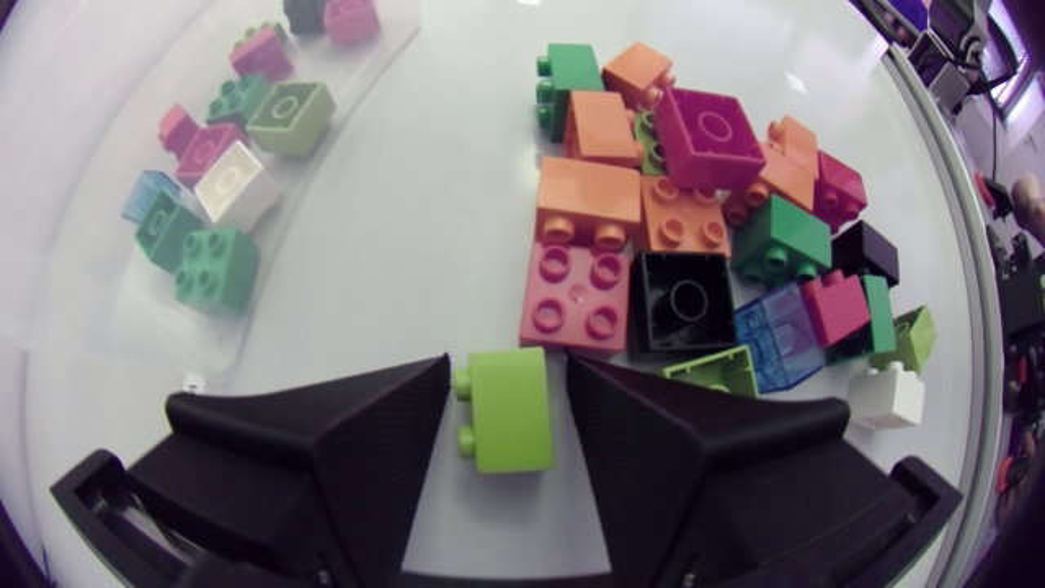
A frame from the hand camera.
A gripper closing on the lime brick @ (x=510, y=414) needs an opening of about 2 cm.
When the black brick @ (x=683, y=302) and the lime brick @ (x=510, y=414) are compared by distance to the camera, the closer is the lime brick.
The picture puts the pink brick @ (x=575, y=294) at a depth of 11 cm.
